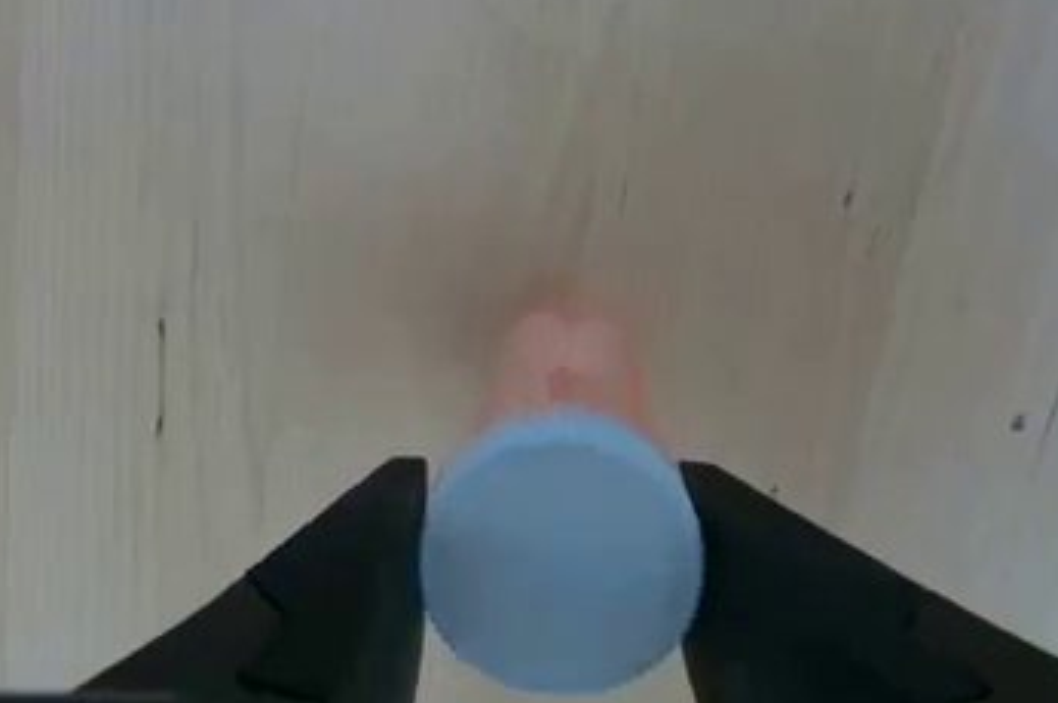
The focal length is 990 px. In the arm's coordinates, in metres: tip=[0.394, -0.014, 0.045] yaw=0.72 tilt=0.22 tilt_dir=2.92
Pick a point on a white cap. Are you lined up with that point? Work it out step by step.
White cap: at (564, 548)
Going straight down, the gripper lands at: (556, 511)
Offset right in the picture ≈ 0.001 m
Offset up in the picture ≈ 0.003 m
Picture right, in the arm's axes = (cos(yaw), sin(yaw)) = (cos(0.72), sin(0.72)) = (0.752, 0.659)
Picture up, in the arm's axes = (-sin(yaw), cos(yaw)) = (-0.659, 0.752)
Move = offset right × picture right + offset up × picture up = 0.001 × (0.752, 0.659) + 0.003 × (-0.659, 0.752) = (-0.001, 0.003) m
Target = tip + move = (0.394, -0.014) + (-0.001, 0.003) = (0.393, -0.011) m
Distance to move = √((-0.001)² + 0.003²) = 0.003 m
Lined up (within 0.02 m)? 0.003 < 0.02, so yes
